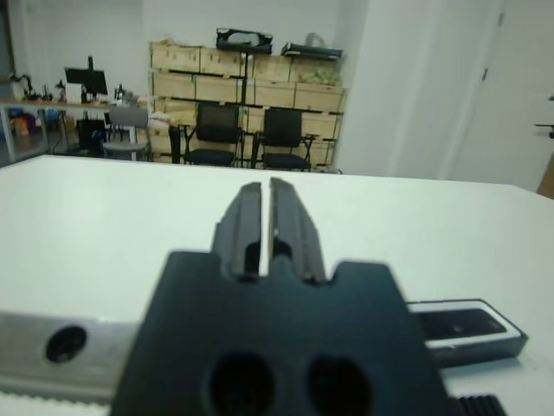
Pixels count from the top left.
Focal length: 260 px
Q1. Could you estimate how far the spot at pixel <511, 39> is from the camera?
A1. That's 1.93 meters.

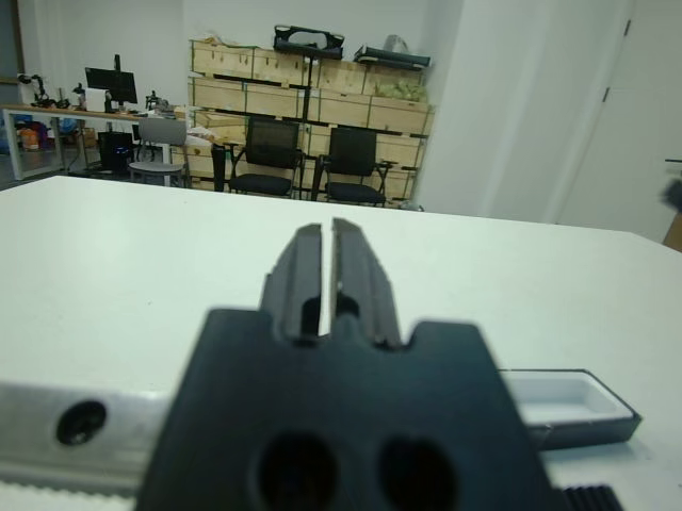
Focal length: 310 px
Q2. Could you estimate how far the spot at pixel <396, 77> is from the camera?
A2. That's 2.60 meters.

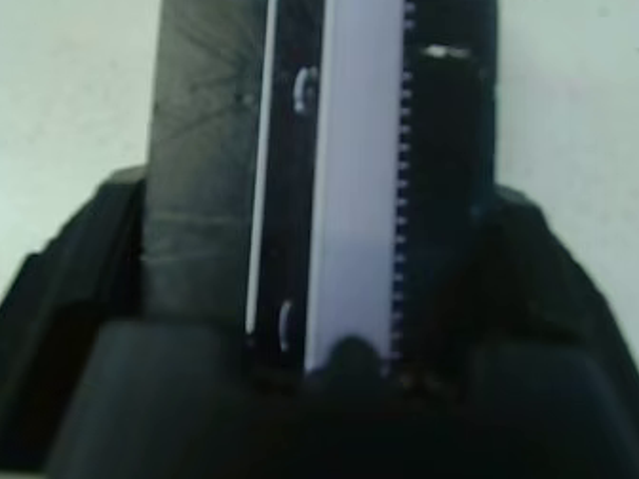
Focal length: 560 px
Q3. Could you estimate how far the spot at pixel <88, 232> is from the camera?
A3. That's 0.08 meters.

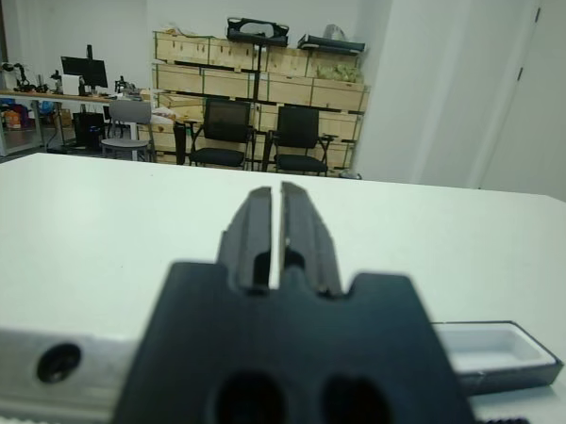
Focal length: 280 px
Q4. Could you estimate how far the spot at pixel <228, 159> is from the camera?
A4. That's 2.30 meters.

